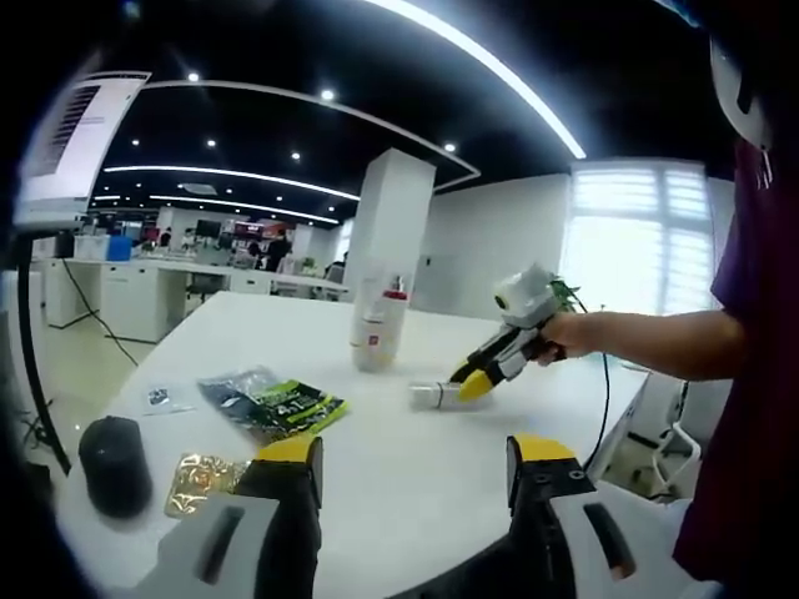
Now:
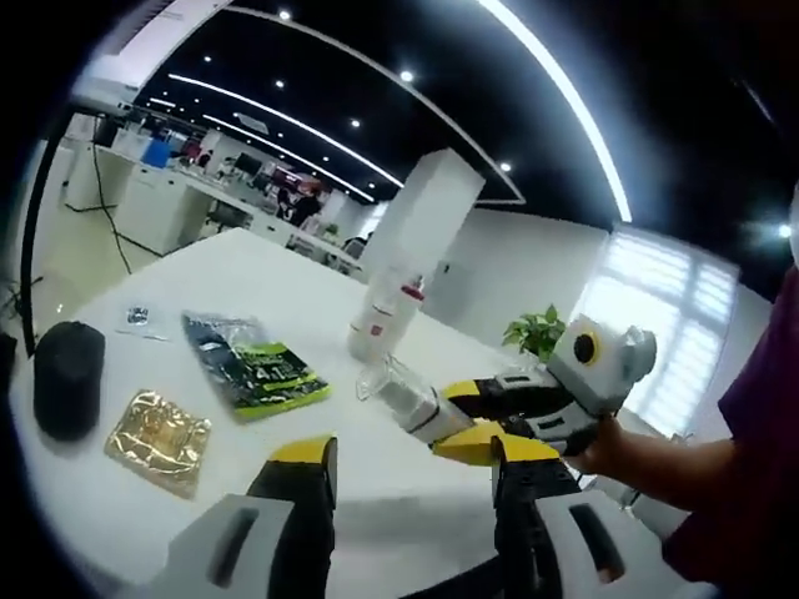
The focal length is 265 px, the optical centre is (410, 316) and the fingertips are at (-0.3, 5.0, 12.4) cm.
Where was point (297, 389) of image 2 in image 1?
[319, 414]
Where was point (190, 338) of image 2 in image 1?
[211, 401]
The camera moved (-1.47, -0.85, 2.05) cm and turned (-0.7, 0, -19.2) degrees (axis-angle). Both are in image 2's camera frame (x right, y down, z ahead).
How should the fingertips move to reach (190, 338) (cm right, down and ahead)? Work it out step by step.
In image 1: (211, 401)
Lens distortion: too large to triangulate
Depth ≈ 18.0 cm
Right of the camera ≈ -20.2 cm
Down from the camera ≈ 2.0 cm
Offset = (right, down, depth) - fingertips = (-20.2, 2.0, 18.0) - (-0.3, 5.0, 12.4) = (-19.9, -3.0, 5.6) cm
Is that point where the fingertips would close? no
